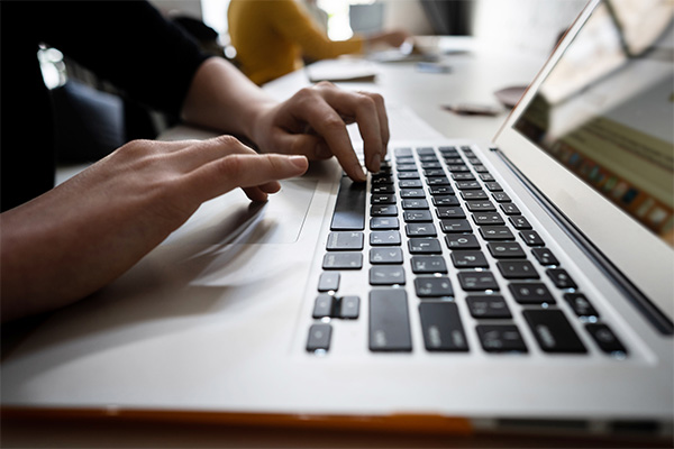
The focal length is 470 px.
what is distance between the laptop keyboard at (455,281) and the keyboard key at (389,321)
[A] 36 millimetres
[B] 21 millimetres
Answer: A
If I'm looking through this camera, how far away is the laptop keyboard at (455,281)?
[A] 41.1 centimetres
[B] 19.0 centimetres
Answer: B
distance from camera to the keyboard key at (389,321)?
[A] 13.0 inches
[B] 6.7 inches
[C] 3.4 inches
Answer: B
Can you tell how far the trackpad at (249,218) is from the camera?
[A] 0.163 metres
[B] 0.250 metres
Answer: B
